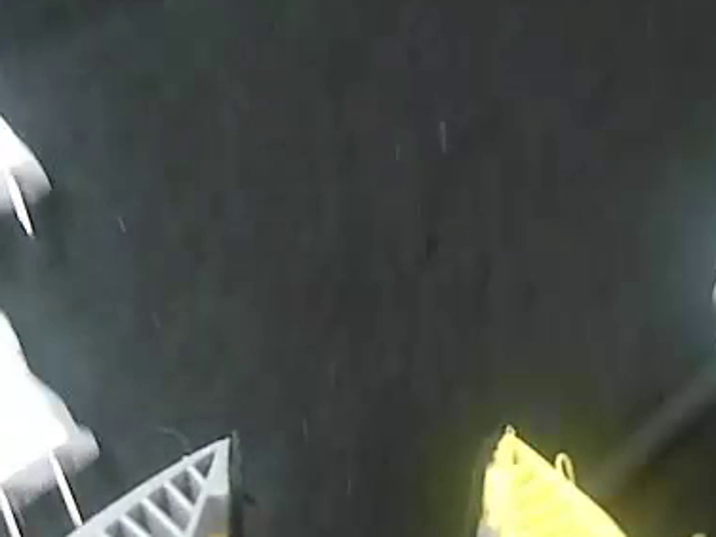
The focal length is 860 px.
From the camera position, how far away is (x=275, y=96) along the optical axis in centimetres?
19.6

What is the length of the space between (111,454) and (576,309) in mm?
96

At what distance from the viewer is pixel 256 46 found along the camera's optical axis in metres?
0.202

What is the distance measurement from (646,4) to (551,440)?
0.100 m

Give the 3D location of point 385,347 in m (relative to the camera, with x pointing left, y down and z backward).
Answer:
(-0.006, 0.016, -0.172)

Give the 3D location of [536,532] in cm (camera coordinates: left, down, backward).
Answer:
(-2.1, 3.2, -10.3)

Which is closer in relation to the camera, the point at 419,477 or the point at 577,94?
the point at 419,477

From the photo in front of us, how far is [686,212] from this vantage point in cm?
17.8

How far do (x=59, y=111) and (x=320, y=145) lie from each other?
61mm

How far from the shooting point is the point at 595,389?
166 millimetres

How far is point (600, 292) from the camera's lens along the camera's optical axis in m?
0.173

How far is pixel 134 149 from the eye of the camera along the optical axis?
19.4 cm

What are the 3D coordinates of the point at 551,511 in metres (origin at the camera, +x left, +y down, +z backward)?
(-0.024, 0.030, -0.106)

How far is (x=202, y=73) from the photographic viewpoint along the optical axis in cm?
20.0

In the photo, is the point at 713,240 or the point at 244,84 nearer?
the point at 713,240

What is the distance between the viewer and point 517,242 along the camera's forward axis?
0.178m

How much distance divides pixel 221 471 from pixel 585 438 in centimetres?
8.0

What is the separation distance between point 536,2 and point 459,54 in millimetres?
21

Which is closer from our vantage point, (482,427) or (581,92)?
(482,427)

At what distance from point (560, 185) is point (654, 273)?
0.085 ft

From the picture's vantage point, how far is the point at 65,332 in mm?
178
